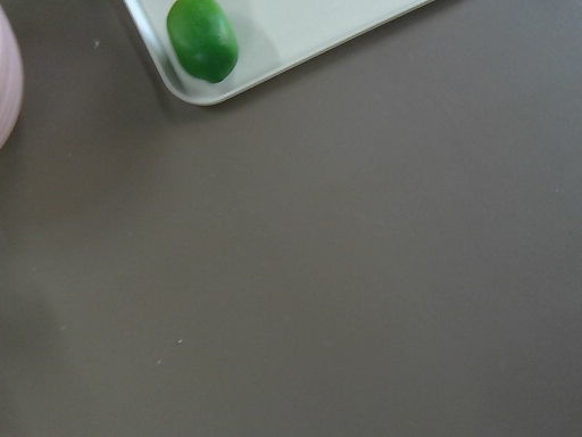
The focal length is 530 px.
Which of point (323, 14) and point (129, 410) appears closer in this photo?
point (129, 410)

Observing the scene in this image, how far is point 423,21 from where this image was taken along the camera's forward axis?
0.454 m

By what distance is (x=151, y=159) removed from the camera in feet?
1.420

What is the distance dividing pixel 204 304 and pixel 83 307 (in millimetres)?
97

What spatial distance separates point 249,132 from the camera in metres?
0.440

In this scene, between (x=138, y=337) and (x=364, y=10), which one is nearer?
(x=138, y=337)

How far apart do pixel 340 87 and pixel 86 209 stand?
23.3cm

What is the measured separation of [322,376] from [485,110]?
255 millimetres

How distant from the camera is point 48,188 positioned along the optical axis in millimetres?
430

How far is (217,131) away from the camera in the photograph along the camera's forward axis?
1.436 ft

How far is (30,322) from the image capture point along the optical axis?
0.421 m

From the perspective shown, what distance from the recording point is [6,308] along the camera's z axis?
0.422 meters

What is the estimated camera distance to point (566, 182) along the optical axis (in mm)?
434

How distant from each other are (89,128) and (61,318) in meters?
0.156

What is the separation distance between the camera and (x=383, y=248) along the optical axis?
1.403 ft

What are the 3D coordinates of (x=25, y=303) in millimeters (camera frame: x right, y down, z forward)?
(-214, 68, 423)

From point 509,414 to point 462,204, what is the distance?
0.167 meters

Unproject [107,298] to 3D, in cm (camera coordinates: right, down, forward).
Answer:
(-14.8, 6.5, 42.3)

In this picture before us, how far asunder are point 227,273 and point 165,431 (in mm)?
132

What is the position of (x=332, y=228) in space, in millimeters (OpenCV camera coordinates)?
(34, 8, 429)
